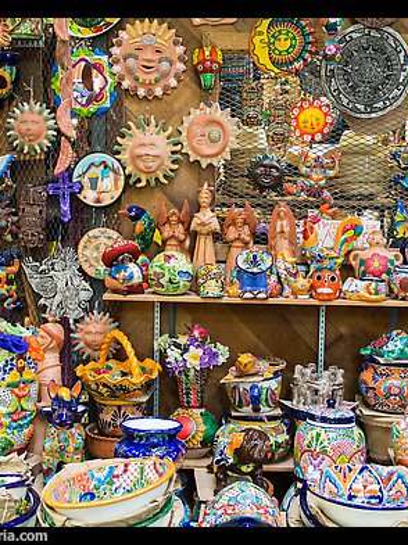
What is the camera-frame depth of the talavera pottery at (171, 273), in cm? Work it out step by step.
Opposite edges: (148, 273), (193, 273)
Actual size across the view ≈ 20.4 cm
Size in pixels = 193 − 148 = 45 px
Focal length ≈ 710 px
Depth = focal length × actual size ÷ size in pixels = 710 × 20.4 ÷ 45 = 321.9 cm
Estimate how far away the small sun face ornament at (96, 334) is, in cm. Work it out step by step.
Opposite edges: (107, 312), (78, 355)
Actual size across the view ≈ 25.0 cm
Size in pixels = √((107 − 78)² + (355 − 312)²) = 52 px
Depth = focal length × actual size ÷ size in pixels = 710 × 25.0 ÷ 52 = 341.3 cm
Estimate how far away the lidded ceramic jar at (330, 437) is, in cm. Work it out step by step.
Opposite edges: (293, 443), (366, 443)
Actual size across the view ≈ 30.3 cm
Size in pixels = 366 − 293 = 73 px
Depth = focal length × actual size ÷ size in pixels = 710 × 30.3 ÷ 73 = 294.7 cm
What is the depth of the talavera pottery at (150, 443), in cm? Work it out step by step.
Opposite edges: (117, 441), (187, 449)
Actual size across the view ≈ 27.6 cm
Size in pixels = √((187 − 117)² + (449 − 441)²) = 70 px
Depth = focal length × actual size ÷ size in pixels = 710 × 27.6 ÷ 70 = 279.9 cm
